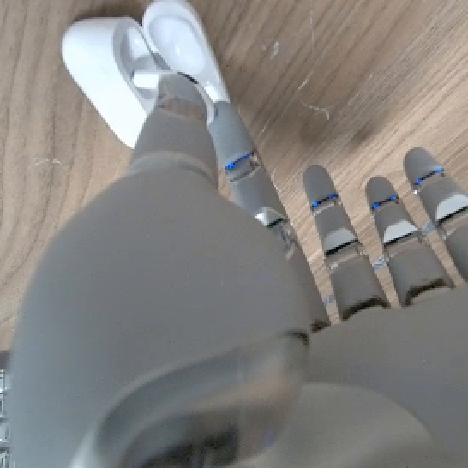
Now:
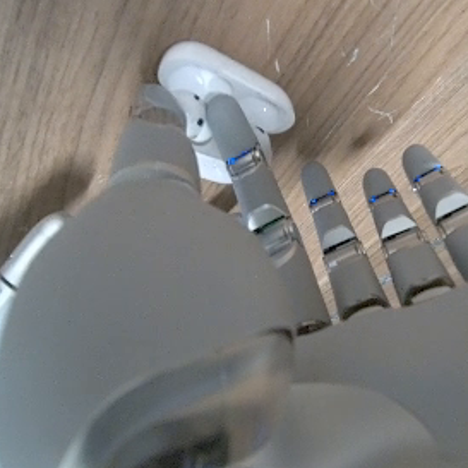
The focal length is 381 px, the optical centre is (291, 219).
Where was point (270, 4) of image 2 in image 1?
out of view
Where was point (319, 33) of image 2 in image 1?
[235, 25]
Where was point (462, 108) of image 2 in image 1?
[402, 107]
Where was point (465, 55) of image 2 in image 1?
[394, 53]
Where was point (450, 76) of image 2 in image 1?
[382, 73]
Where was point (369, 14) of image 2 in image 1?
[283, 7]
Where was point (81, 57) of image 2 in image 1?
out of view
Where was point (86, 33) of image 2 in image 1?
out of view
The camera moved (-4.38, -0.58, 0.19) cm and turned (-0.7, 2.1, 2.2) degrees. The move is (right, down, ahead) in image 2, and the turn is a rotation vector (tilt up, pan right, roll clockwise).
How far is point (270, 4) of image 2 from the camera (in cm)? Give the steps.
Same point in image 1: out of view, so can't triangulate
Depth by eye ≈ 14.1 cm
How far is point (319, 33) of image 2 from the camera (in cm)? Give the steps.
Same point in image 1: (235, 25)
Lens distortion: small, but non-square pixels can throw off triangulation
Depth by eye ≈ 15.6 cm
